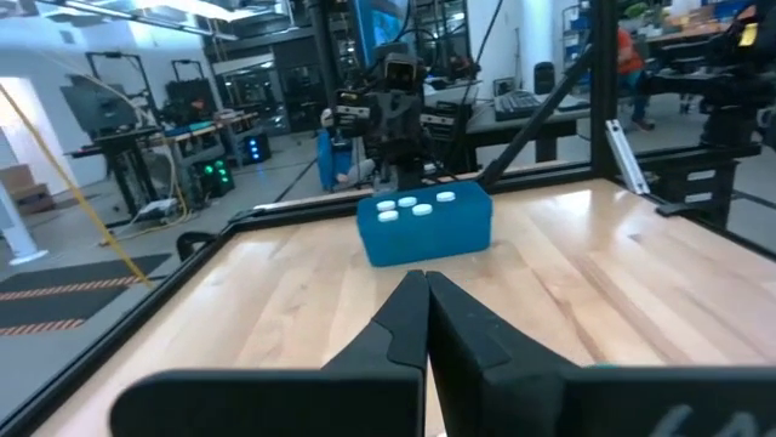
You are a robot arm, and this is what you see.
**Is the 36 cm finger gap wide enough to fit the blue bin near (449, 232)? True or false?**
True.

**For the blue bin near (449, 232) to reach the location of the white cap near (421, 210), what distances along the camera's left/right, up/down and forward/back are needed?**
Left: 3.6 cm, then up: 2.9 cm, then forward: 1.8 cm.

